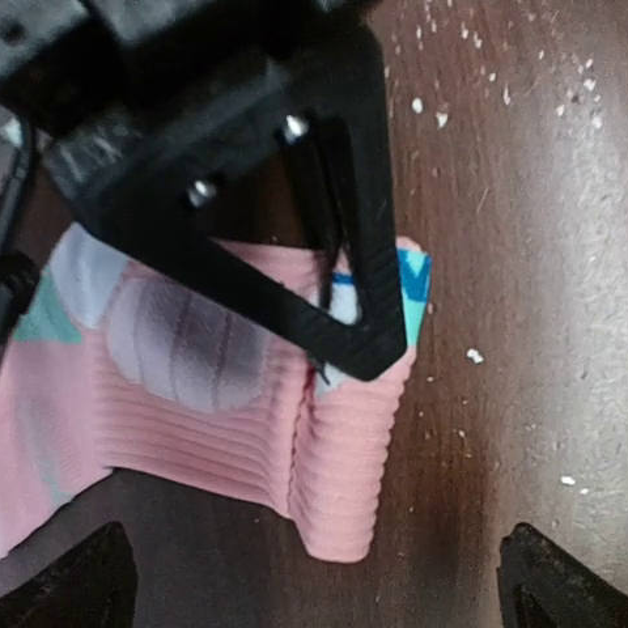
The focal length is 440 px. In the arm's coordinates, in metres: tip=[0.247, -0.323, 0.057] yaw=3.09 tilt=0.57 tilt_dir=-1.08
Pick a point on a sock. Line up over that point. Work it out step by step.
Sock: pixel (131, 373)
Where the gripper would land: (336, 529)
Gap right in the image ≈ -0.081 m
Gap up in the image ≈ 0.039 m
Image right, in the arm's axes = (cos(yaw), sin(yaw)) = (cos(3.09), sin(3.09)) = (-0.999, 0.052)
Image up, in the arm's axes = (-sin(yaw), cos(yaw)) = (-0.052, -0.999)
Move = gap right × image right + gap up × image up = -0.081 × (-0.999, 0.052) + 0.039 × (-0.052, -0.999) = (0.079, -0.043) m
Target = tip + move = (0.247, -0.323) + (0.079, -0.043) = (0.326, -0.366) m
Length of the move = √(0.079² + (-0.043)²) = 0.090 m
Lined up before moving (within 0.02 m)? 0.090 ≥ 0.02, so no
